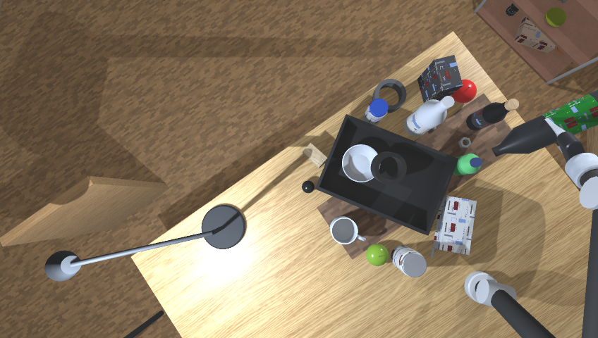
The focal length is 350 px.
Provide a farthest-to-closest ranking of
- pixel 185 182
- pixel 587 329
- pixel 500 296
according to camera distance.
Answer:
pixel 185 182, pixel 500 296, pixel 587 329

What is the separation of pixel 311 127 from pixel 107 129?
3.976 ft

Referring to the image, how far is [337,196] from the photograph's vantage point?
1122 millimetres

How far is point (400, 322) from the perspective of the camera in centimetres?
115.6

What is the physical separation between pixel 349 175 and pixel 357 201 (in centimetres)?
9.1

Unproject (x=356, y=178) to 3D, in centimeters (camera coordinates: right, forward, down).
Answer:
(19.0, 117.6, 3.2)

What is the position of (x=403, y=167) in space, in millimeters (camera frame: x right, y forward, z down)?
(325, 1109, -6)

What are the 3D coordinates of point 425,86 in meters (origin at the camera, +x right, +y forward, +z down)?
(0.413, 1.158, -0.270)

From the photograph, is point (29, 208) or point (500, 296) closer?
point (500, 296)

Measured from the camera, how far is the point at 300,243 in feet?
3.91

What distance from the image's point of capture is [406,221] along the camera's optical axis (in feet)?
3.86

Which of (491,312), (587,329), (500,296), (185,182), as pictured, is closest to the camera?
(587,329)

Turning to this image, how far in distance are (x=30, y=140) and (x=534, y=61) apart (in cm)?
297.7

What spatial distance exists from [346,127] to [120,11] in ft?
5.82

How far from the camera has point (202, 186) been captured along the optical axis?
205.8 centimetres

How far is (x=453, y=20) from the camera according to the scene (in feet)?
6.79

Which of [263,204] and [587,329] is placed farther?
[263,204]

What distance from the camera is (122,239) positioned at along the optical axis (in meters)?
2.05

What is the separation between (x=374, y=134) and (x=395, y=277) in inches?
18.90

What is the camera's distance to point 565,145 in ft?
2.82

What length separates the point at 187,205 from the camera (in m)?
2.05

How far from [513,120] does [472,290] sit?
0.58 metres
